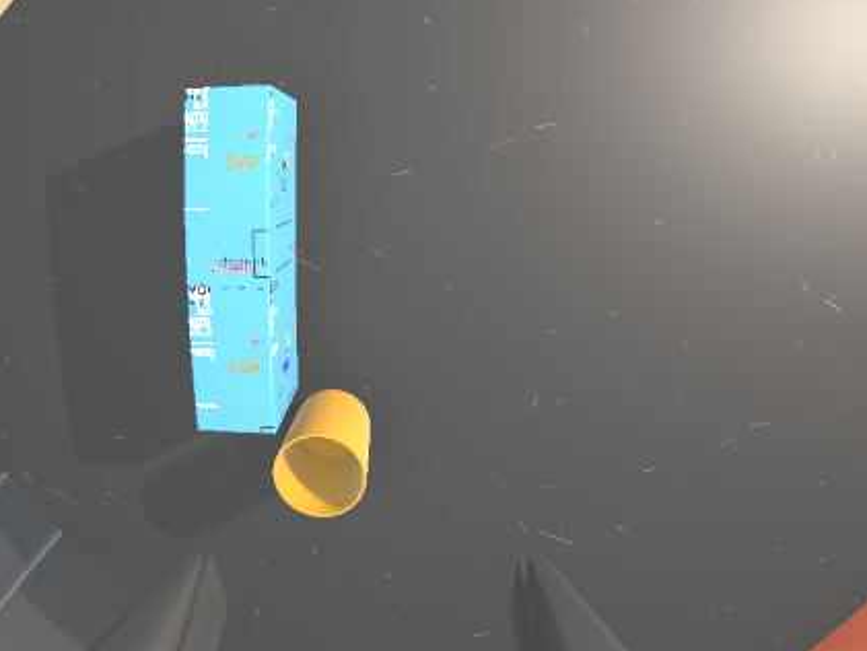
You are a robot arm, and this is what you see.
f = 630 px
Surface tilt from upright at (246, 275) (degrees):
90
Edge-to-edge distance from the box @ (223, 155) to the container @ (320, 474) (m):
0.008
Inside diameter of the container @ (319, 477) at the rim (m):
0.044
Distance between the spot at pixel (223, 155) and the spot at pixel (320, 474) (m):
0.185
